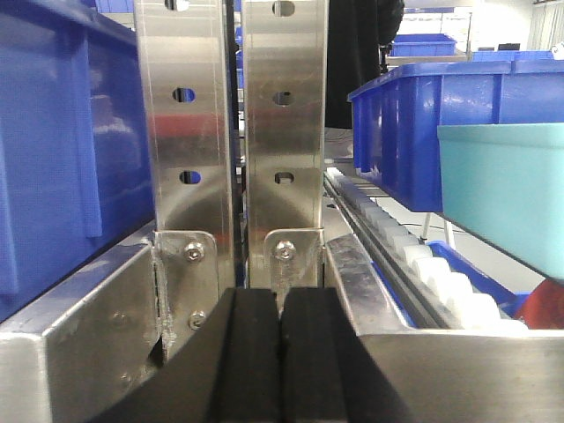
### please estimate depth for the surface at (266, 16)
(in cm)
About 24 centimetres

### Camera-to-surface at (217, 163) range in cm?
About 26 centimetres

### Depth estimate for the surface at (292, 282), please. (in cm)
About 29 centimetres

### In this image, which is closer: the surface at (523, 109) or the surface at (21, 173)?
The surface at (21, 173)

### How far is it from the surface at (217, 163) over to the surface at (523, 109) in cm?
About 38 centimetres

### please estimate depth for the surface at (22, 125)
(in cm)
About 24 centimetres

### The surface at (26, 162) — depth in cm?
About 25 centimetres

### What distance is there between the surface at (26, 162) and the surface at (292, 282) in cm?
About 17 centimetres

